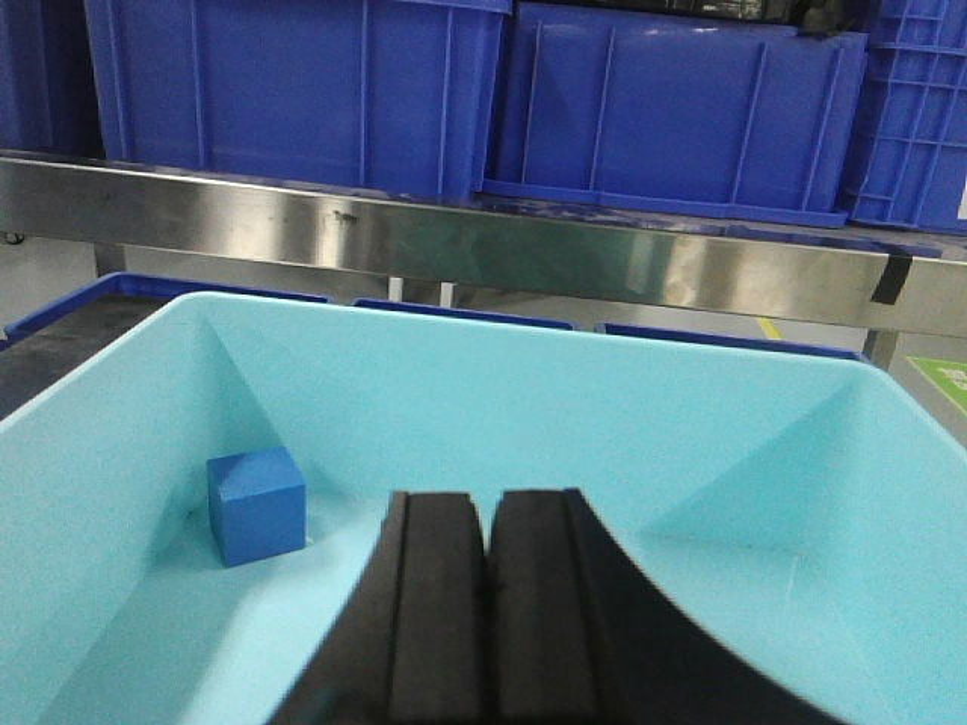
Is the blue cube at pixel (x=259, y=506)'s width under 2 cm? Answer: no
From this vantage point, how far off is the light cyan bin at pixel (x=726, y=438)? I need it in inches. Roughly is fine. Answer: 14 in or so.
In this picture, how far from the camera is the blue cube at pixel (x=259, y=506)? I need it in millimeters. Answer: Its depth is about 315 mm.
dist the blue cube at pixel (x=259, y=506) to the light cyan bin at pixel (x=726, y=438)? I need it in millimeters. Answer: Best guess: 214 mm.
